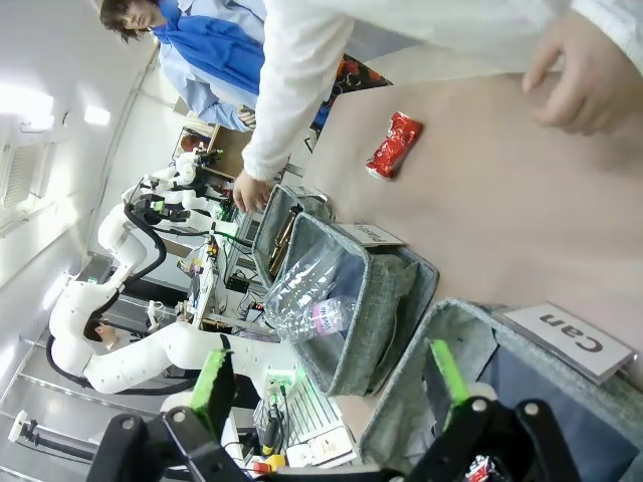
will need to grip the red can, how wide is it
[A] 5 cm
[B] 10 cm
[A]
